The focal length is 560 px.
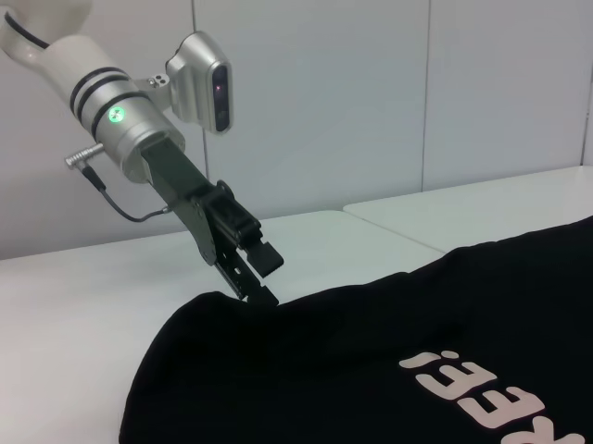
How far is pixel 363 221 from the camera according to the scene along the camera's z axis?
0.841m

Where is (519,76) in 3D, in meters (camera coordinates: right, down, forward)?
(0.397, -0.269, 1.035)

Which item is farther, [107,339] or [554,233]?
[554,233]

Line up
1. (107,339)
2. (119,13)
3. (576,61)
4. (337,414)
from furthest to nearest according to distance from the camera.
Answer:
(576,61) > (119,13) > (107,339) > (337,414)

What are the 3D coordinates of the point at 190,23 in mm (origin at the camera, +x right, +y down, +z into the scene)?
(-153, -274, 774)

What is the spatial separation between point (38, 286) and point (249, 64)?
1.373 ft

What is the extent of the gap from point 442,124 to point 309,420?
0.734 metres

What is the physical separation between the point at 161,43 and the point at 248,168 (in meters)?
0.217

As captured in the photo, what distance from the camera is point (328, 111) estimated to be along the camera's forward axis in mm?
895

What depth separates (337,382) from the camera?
416 mm

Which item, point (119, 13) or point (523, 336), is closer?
point (523, 336)

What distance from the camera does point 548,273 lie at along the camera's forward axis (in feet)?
2.015

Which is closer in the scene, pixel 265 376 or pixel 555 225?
pixel 265 376

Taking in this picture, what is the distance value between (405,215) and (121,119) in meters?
0.491

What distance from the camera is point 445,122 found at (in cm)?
99.8

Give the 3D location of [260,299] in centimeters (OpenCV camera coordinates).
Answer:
(-3.5, 6.6, 48.3)

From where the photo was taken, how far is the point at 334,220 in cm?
85.2

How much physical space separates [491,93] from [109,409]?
86.0cm

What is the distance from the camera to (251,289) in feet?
1.592

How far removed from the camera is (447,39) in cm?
95.3

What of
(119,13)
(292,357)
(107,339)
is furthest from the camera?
(119,13)

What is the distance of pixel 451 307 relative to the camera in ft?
1.759

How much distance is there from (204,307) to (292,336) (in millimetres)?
78
